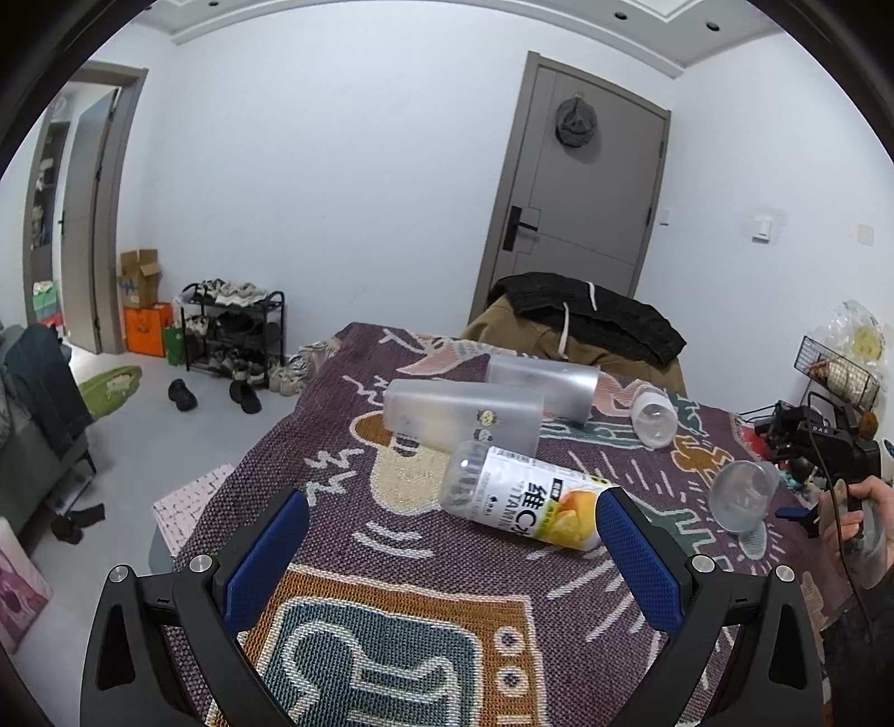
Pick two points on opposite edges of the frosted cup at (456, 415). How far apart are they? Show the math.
True size ≈ 15.2 cm
Edge pixels: (384, 411), (541, 421)
Apparent size = √((541 - 384)² + (421 - 411)²) = 157 px
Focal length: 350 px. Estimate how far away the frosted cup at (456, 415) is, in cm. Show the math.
Distance from the camera = focal length · true size / apparent size = 350 · 15.2 / 157 = 33.9 cm
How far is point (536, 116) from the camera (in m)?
1.289
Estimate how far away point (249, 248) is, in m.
1.577
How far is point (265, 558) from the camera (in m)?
0.073
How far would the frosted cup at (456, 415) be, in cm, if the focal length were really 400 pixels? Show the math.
Distance from the camera = focal length · true size / apparent size = 400 · 15.2 / 157 = 38.7 cm
